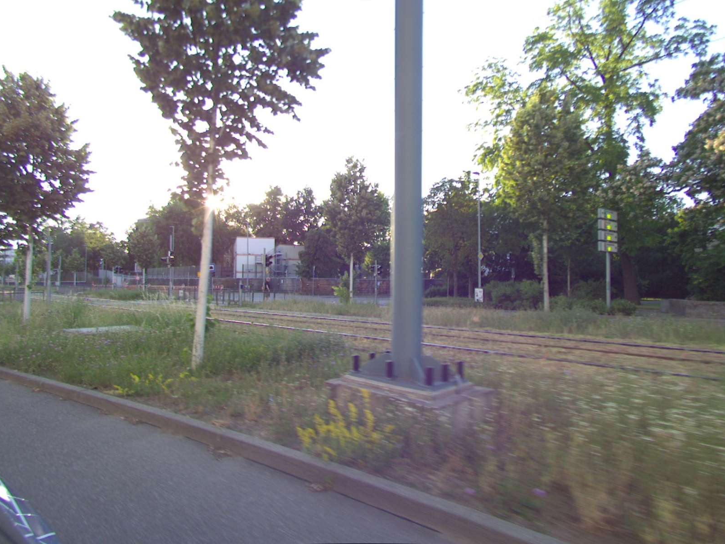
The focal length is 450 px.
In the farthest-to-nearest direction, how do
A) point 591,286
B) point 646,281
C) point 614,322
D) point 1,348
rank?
point 646,281 → point 591,286 → point 614,322 → point 1,348

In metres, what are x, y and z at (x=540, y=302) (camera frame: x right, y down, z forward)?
(10.34, 1.72, 26.11)

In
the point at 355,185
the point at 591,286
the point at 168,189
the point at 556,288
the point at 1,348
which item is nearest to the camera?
the point at 168,189

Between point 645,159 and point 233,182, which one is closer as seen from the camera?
point 233,182

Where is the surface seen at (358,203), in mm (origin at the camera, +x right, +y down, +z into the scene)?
(-182, -3143, 21450)

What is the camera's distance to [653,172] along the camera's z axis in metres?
22.7

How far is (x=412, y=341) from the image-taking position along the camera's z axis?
9.87 m

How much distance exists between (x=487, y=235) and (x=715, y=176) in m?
14.3

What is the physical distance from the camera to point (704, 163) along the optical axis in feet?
65.1

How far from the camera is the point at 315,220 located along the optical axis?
79.6 metres

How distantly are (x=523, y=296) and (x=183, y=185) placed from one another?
2520cm

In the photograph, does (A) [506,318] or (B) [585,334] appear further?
(A) [506,318]

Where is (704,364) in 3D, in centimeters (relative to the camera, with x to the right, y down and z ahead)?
(531, 139, 694)

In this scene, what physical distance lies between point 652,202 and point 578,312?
15273 mm

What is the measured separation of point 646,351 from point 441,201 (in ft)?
85.1

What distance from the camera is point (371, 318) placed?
17.1 metres

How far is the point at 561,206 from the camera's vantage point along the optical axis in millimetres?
14606

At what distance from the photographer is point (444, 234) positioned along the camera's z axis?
33684 millimetres

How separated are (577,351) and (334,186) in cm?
1526

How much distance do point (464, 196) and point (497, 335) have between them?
927 inches

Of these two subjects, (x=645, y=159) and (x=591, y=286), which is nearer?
(x=645, y=159)

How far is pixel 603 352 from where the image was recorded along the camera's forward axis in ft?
27.2

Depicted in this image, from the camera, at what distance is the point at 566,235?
15.1 metres
